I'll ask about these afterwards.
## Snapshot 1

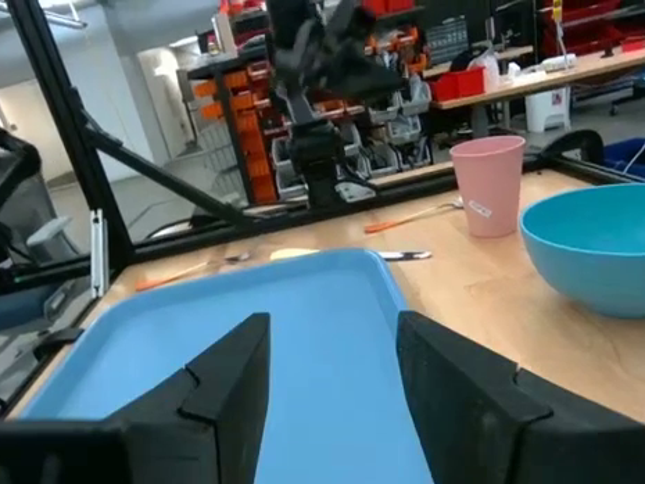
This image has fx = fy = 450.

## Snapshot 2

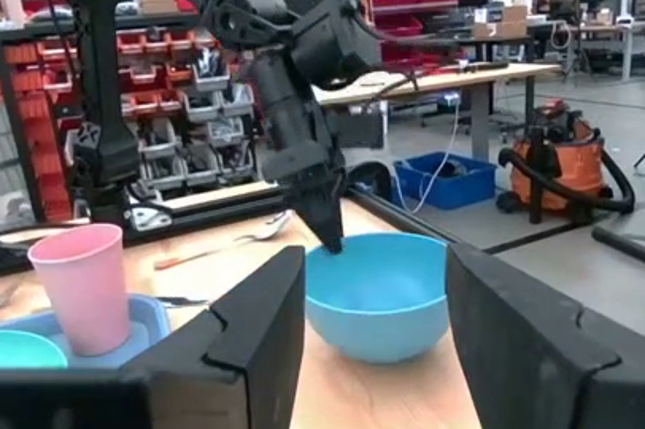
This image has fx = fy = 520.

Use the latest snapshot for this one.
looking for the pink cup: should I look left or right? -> left
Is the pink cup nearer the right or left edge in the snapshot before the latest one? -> right
